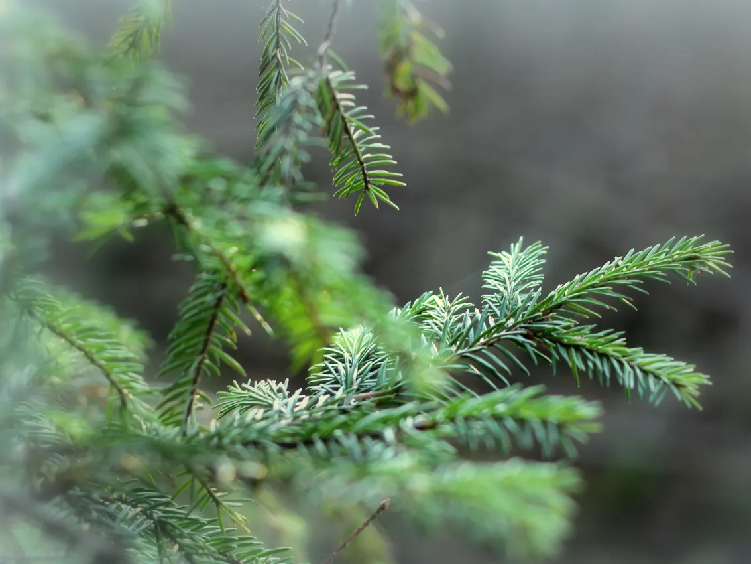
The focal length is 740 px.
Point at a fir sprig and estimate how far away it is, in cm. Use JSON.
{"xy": [201, 346], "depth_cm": 34.1}
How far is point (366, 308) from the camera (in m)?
0.275
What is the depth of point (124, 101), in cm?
26.9
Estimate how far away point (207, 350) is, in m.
0.342
